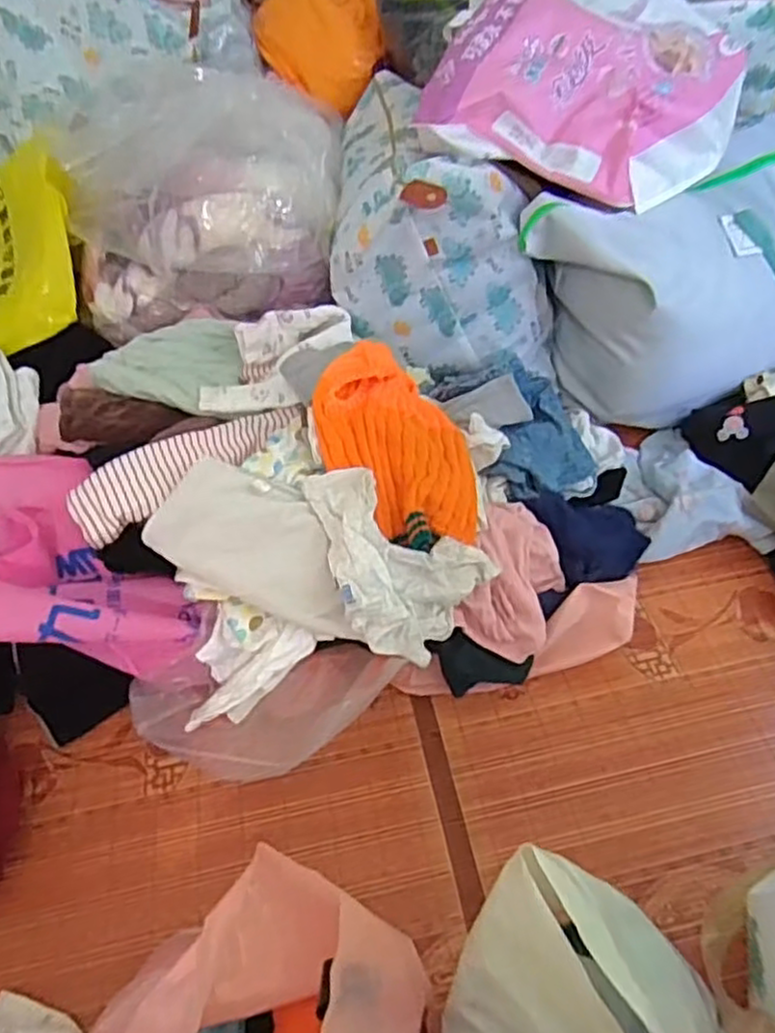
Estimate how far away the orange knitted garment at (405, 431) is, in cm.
87.3
